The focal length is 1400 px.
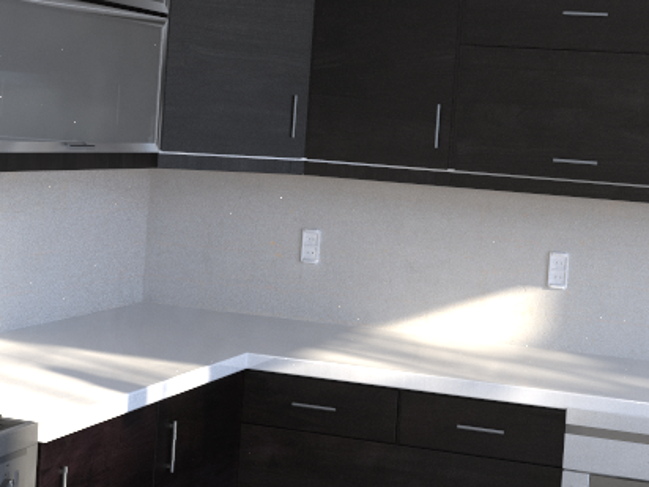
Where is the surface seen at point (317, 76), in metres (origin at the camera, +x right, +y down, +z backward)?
(-0.02, -0.49, -4.12)

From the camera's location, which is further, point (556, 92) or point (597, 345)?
point (597, 345)

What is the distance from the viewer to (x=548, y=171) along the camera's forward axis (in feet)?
12.8

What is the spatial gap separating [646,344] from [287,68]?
1.35 m

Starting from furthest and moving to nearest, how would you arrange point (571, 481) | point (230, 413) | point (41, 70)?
point (230, 413), point (571, 481), point (41, 70)

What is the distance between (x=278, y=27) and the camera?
4.07m

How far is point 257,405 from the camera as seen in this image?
3883 mm

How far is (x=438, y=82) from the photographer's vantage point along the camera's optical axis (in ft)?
13.1

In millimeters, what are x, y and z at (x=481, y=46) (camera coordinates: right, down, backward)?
(448, -562, -3947)

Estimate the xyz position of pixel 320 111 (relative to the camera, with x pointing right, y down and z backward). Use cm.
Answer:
(-1, -39, -412)

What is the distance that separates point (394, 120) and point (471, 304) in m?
0.67

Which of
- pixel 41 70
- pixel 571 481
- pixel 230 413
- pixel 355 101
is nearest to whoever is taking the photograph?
pixel 41 70

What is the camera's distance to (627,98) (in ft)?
12.5

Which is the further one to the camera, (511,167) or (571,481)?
(511,167)

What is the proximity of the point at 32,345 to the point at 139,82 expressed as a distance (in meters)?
0.76

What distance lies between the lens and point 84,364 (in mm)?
3552

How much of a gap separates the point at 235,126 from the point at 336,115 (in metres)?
0.30

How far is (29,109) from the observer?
10.9 ft

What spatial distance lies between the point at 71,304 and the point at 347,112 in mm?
1030

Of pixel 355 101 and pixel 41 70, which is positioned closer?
pixel 41 70

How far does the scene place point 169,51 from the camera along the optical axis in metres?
3.94

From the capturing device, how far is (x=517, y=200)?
4.27 m

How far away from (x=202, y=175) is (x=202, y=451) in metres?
1.22
